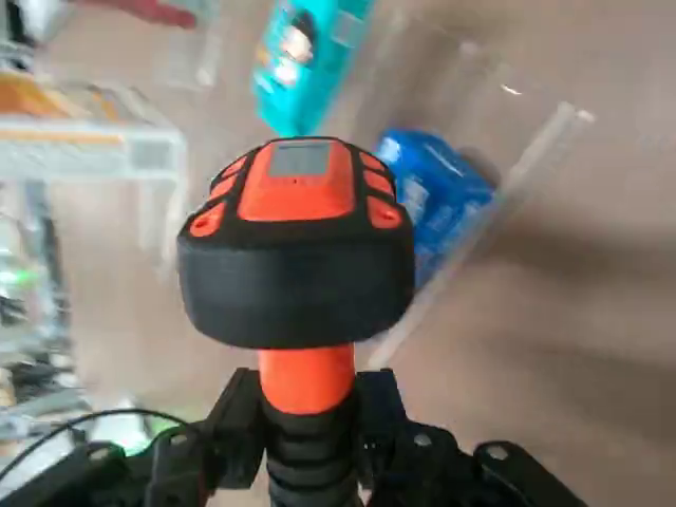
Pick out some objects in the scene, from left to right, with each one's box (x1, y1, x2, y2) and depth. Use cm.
- white box: [0, 71, 186, 180], 25.0 cm
- clear plastic bin: [39, 0, 228, 90], 75.1 cm
- red object: [238, 142, 355, 222], 9.6 cm
- teal package: [252, 0, 375, 137], 23.1 cm
- red object: [259, 343, 355, 415], 10.7 cm
- clear plastic bin: [324, 11, 595, 369], 31.2 cm
- blue package: [376, 130, 494, 288], 24.5 cm

